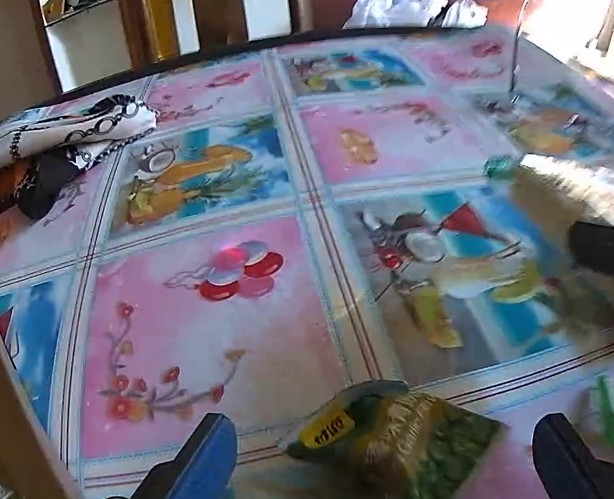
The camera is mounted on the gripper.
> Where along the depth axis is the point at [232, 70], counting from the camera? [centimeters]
45.4 centimetres
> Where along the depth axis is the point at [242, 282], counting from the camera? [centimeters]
22.2 centimetres
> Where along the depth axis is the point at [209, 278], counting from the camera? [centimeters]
22.6 centimetres
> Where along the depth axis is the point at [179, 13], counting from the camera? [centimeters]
124.5 centimetres
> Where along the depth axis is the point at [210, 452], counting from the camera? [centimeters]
9.6 centimetres
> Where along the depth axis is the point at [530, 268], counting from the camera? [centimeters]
21.0 centimetres
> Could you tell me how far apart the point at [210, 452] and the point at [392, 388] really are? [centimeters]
7.4 centimetres
